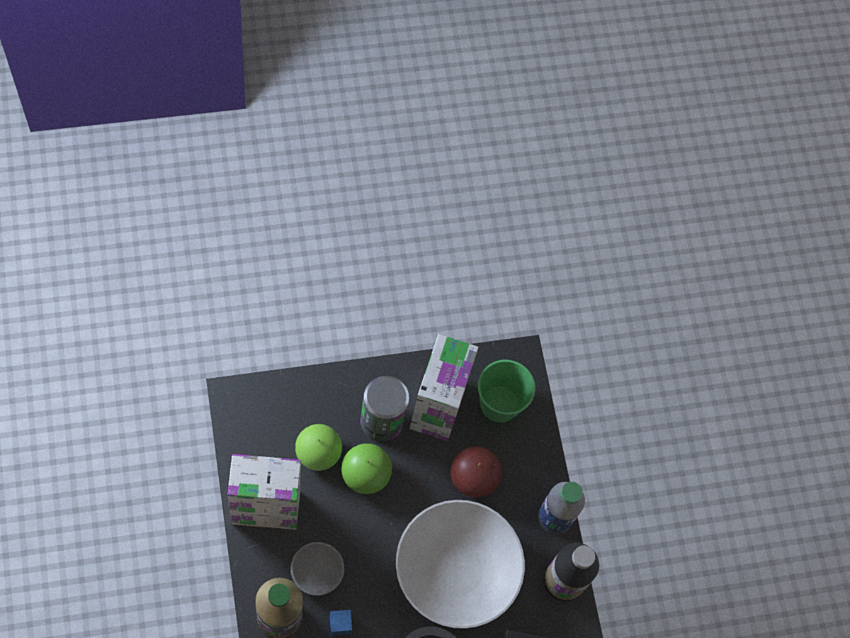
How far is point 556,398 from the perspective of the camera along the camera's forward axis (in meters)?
3.12

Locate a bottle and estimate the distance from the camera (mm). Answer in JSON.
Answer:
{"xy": [562, 507], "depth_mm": 2173}

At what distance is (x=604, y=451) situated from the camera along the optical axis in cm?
309.0

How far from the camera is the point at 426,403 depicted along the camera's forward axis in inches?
86.18

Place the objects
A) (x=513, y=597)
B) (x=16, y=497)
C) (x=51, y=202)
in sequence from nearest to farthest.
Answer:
(x=513, y=597), (x=16, y=497), (x=51, y=202)

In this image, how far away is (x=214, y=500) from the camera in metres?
2.98

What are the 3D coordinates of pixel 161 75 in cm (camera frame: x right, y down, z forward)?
(-54.4, -50.3, 312.1)

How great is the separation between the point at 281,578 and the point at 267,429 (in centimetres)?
27.6

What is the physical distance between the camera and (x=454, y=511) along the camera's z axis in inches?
88.50

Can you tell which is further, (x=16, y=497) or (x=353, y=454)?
(x=16, y=497)

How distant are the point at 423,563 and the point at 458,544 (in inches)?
2.41

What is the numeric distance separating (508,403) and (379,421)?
0.778 feet

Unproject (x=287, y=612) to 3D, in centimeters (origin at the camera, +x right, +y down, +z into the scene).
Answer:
(-18.9, 40.3, 207.8)

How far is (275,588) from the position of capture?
6.752ft

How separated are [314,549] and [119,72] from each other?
1287 millimetres

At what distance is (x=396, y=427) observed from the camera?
225.9cm

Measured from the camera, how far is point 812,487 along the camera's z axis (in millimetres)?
3099

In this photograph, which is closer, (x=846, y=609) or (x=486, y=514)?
(x=486, y=514)
